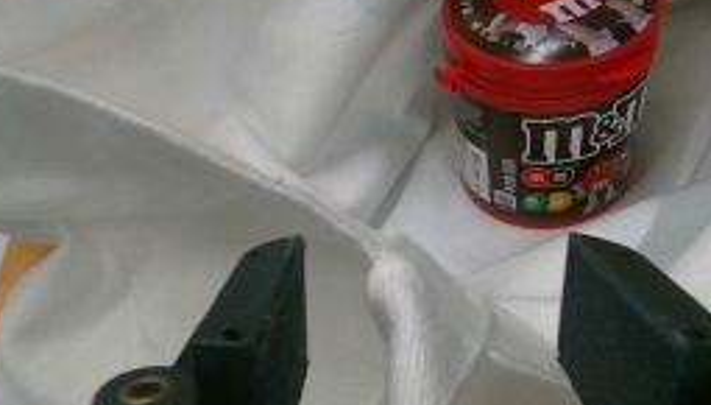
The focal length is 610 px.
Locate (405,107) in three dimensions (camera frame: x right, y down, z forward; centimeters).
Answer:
(1.9, -3.5, 22.6)

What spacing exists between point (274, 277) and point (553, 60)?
0.112 meters

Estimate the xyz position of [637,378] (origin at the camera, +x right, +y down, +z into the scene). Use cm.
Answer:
(3.7, 2.3, 7.6)

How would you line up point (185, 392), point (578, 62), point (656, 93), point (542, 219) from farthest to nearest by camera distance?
point (656, 93) → point (542, 219) → point (578, 62) → point (185, 392)

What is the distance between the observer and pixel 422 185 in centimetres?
23.7

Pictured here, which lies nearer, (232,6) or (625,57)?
(625,57)

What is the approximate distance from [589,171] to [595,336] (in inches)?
4.60

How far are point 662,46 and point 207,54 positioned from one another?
0.188m

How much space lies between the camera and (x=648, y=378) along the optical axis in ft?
0.241

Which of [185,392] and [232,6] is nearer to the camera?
[185,392]

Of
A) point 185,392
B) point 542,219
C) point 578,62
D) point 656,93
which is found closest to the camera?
point 185,392

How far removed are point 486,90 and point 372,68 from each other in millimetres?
51

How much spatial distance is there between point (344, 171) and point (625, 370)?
152 mm

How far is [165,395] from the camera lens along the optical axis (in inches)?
2.57

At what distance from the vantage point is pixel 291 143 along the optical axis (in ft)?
0.710

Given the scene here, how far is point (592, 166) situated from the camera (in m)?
0.193

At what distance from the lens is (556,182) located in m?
0.197

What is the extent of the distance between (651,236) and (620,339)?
11.8 centimetres

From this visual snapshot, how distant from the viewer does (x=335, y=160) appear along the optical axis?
220mm

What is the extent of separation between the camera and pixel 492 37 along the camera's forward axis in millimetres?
174

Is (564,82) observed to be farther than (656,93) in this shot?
No

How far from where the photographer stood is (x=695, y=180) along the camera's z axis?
0.212 meters

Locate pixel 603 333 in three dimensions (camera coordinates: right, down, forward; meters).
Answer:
(0.036, 0.019, 0.085)
